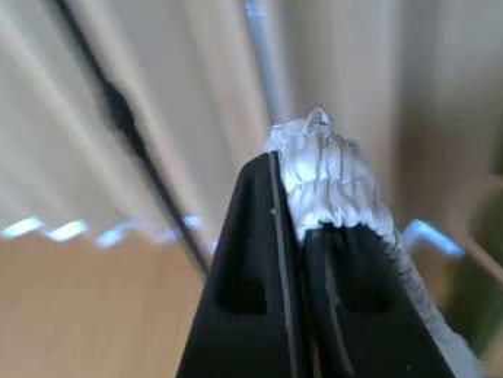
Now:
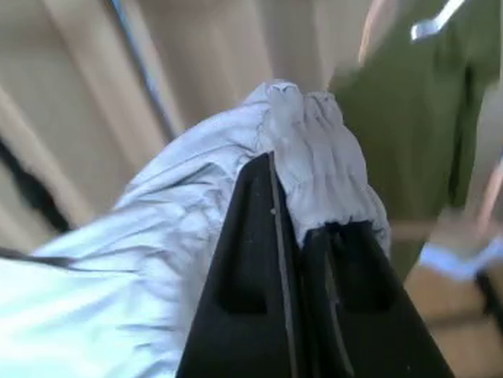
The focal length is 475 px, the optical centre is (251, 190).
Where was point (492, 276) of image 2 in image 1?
out of view
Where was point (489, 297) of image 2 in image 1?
out of view
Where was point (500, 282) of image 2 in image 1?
out of view
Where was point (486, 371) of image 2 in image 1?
out of view
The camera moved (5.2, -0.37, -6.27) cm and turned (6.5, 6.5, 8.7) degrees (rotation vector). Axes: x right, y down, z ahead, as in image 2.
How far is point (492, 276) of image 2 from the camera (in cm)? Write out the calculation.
Match in image 1: out of view, so can't triangulate
Depth by eye ≈ 121.6 cm
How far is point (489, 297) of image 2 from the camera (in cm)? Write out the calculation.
Match in image 1: out of view, so can't triangulate
Depth by eye ≈ 118.3 cm
